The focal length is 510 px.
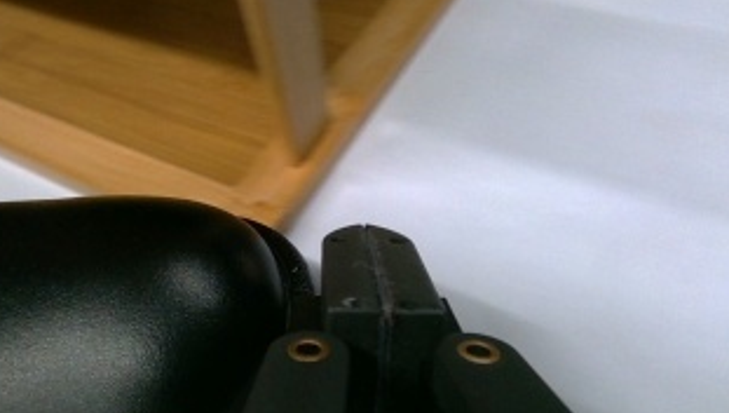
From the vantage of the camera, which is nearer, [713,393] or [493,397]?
[493,397]

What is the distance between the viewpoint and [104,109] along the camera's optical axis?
189 mm

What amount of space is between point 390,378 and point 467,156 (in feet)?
0.34

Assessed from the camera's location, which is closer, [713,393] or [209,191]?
[713,393]

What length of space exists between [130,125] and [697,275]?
0.606 feet

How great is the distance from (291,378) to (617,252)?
0.374 feet

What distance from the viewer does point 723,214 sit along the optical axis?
0.15 m

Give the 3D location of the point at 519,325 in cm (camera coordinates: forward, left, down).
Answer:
(13.5, -3.9, 3.1)

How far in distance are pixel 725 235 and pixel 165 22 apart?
21.9 cm

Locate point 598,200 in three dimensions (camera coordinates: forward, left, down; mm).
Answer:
(157, -68, -1)

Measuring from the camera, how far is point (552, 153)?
6.66 inches

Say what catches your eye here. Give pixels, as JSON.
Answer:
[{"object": "glossy toe cap", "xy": [26, 336]}]

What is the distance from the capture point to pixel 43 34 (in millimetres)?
224

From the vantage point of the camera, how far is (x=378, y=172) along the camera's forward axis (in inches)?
6.62

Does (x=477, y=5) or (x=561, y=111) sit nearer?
(x=561, y=111)

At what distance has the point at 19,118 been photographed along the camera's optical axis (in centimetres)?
18.2

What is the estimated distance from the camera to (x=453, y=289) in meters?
0.14

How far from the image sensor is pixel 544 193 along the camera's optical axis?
16.0 centimetres
